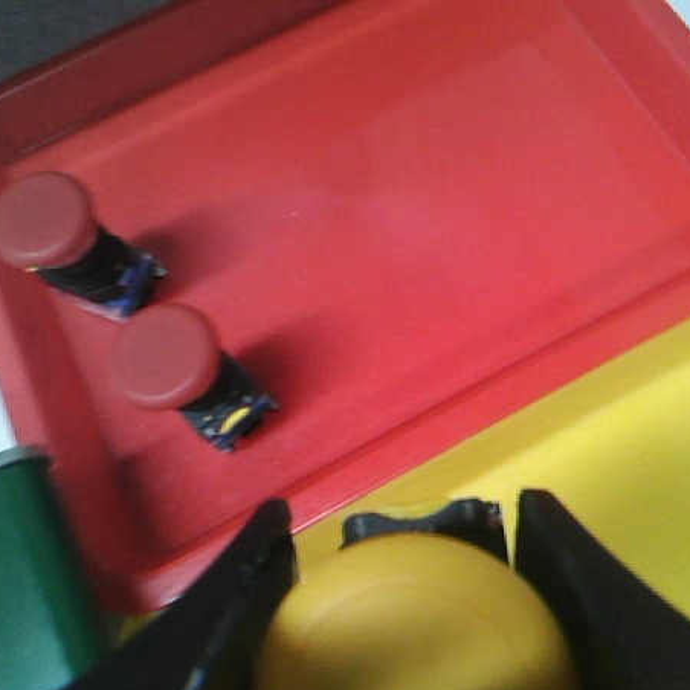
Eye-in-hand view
Between the red tray and the red button located at (165, 365), the nearer to the camera turns out to be the red button.
The red button located at (165, 365) has a width of 3.6 centimeters.
